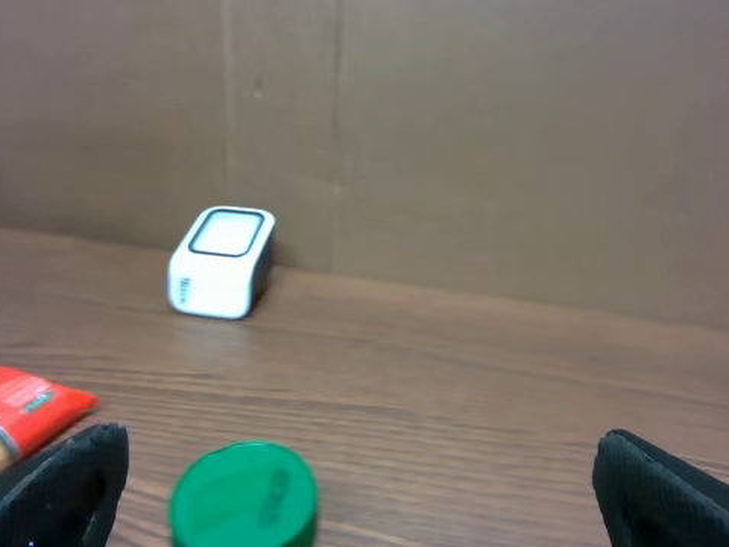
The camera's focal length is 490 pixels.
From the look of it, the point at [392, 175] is 60.0 centimeters from the camera.
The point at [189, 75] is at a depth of 60.7 centimeters.
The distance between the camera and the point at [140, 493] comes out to 31.7 centimeters.
